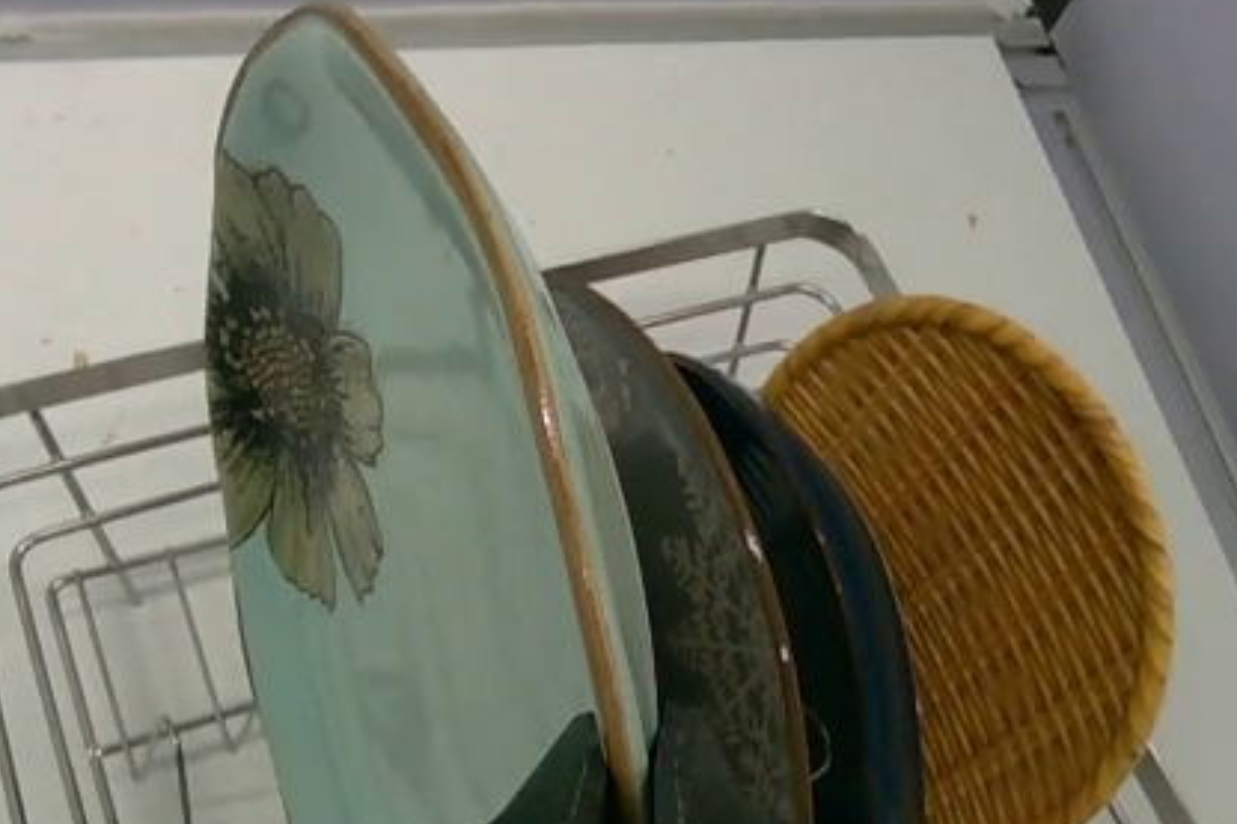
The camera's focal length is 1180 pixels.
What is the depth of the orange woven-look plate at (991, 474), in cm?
34.1
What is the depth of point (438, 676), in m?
0.189
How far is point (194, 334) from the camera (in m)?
0.465
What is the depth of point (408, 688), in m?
0.200
